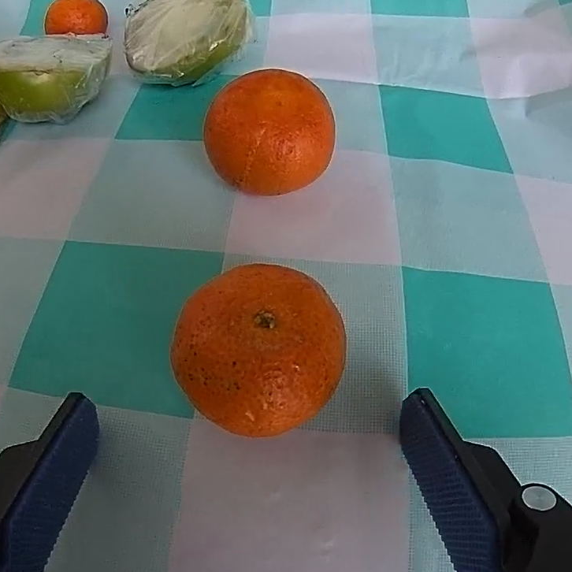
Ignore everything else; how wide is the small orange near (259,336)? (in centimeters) 4.0
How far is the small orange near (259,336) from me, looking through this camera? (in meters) 0.104
